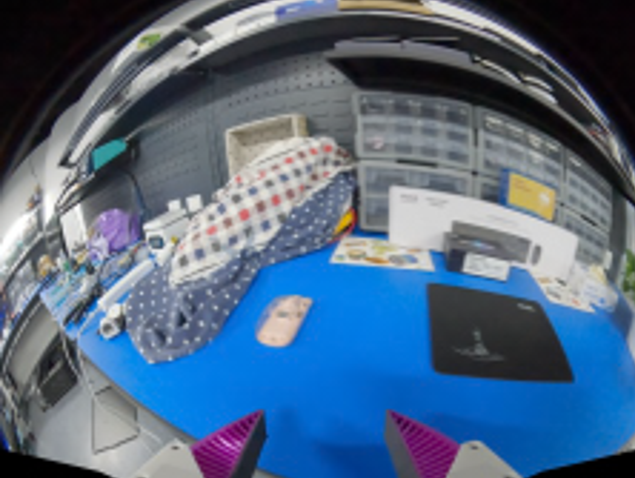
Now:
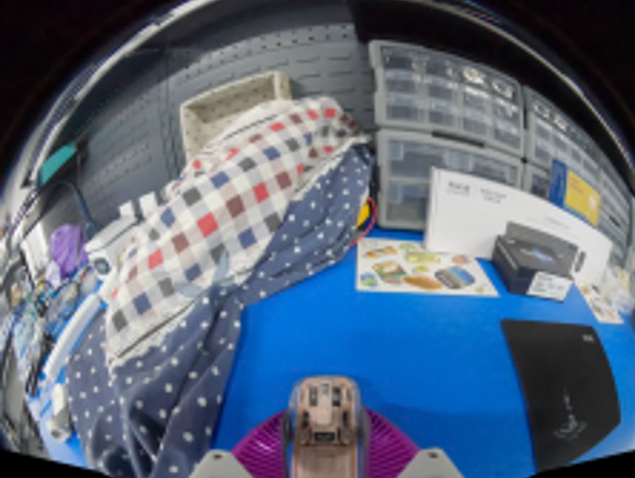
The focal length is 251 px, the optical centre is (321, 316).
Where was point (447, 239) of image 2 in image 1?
[403, 235]
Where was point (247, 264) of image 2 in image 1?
[264, 240]
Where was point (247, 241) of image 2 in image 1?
[265, 227]
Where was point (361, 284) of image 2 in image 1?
[334, 259]
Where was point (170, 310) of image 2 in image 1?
[215, 260]
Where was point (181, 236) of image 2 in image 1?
[228, 219]
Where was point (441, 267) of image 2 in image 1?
[395, 253]
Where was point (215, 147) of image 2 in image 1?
[251, 169]
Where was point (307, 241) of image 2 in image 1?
[302, 231]
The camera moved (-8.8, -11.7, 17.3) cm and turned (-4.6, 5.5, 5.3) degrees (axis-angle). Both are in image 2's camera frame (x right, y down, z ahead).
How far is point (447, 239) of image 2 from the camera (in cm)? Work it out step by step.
Match in image 1: (403, 235)
Lens distortion: too large to triangulate
Depth by eye ≈ 35.9 cm
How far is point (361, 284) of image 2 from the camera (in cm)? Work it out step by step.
Match in image 1: (334, 259)
Lens distortion: small
Without the rotation = (334, 259) rotated by (4.6, -5.5, -5.3) degrees = (304, 237)
Shift in x = 304 − 361 = -57 px
Pixels from centre = 304 − 321 = -17 px
Depth = (focal length × move right − pixels from centre × move ahead) / shift = (251 × (-8.8) − (-17) × 17.3) / (-57) = (-2208.8 − (-294.1)) / (-57) = -1914.7 / (-57) = 33.6 cm
